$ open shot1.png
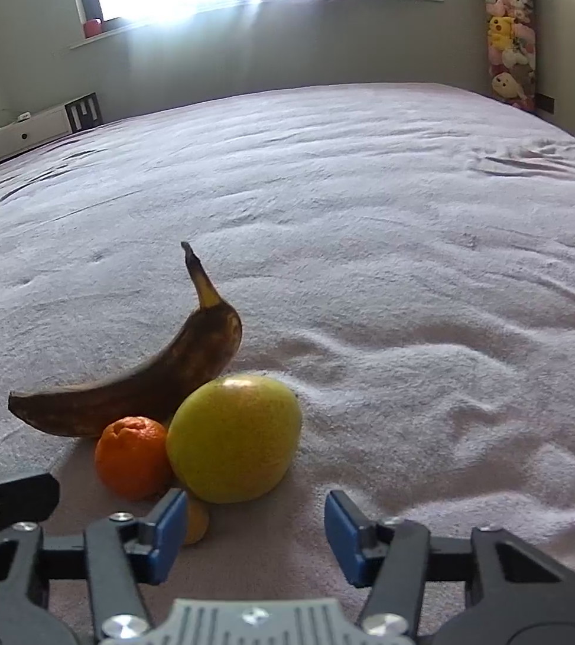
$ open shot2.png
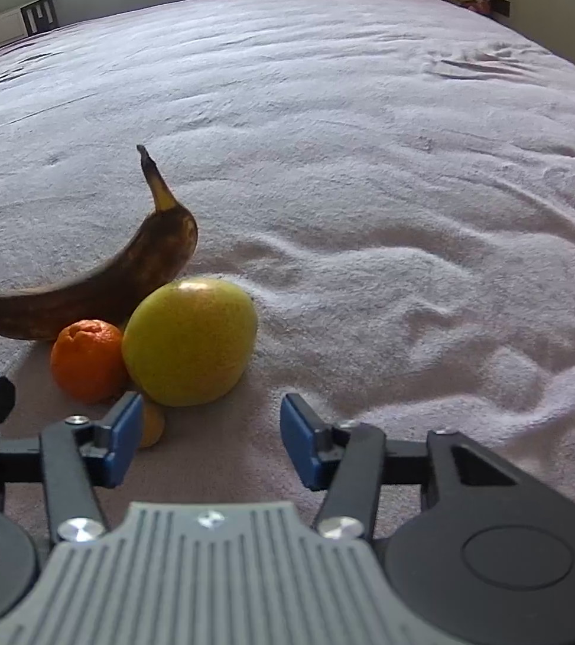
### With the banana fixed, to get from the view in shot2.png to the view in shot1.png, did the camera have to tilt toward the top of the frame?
Yes.

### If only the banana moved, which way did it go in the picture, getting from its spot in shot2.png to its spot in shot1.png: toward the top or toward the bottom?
Toward the bottom.

